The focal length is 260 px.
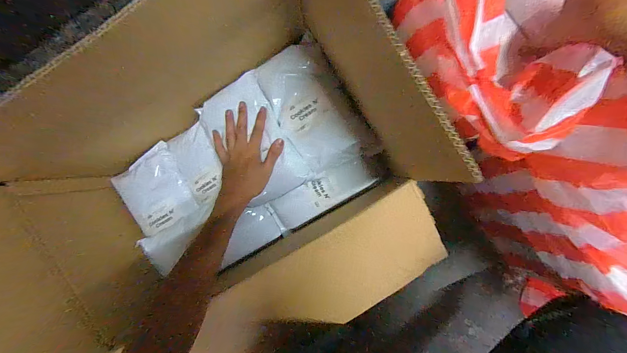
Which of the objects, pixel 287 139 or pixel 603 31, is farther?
pixel 287 139

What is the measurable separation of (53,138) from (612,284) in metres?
0.804

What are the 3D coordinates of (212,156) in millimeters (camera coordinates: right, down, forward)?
(-215, -43, 562)

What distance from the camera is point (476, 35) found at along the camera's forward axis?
9.99 inches

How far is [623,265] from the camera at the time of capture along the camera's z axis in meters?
0.302

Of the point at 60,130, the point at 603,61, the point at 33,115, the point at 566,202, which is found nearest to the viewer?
the point at 603,61

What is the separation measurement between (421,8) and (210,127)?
1.389ft

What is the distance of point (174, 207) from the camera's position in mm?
592

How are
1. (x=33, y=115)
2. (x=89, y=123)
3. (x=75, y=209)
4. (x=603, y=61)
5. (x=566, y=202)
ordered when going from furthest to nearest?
(x=75, y=209) → (x=89, y=123) → (x=33, y=115) → (x=566, y=202) → (x=603, y=61)

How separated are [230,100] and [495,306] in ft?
2.364

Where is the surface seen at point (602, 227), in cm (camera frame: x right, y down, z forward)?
(31.8, 5.7, 29.1)

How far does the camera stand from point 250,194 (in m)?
0.480

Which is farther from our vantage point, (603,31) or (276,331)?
(276,331)

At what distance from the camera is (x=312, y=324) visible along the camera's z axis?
44.3 centimetres

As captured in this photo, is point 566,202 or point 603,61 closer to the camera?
point 603,61

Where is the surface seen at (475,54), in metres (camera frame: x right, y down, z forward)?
(0.155, -0.116, 0.252)

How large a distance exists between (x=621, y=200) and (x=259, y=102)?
0.520 metres

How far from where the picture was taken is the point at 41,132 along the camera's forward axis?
399 millimetres

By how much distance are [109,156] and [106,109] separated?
0.126m

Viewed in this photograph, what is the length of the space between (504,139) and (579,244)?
0.639 ft

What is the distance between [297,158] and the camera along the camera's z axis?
504 millimetres

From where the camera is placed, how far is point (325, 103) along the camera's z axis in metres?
0.494

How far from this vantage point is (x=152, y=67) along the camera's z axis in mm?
697
